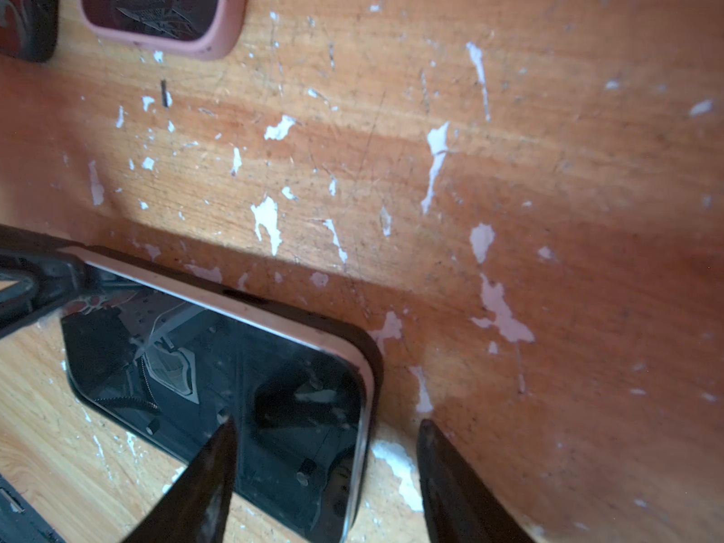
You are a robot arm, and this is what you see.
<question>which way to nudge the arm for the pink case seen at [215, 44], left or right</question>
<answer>left</answer>
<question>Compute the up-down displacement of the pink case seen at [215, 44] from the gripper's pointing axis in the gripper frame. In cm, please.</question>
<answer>up 10.3 centimeters</answer>
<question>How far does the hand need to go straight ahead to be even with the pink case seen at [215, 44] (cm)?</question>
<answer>roughly 5.9 centimeters</answer>
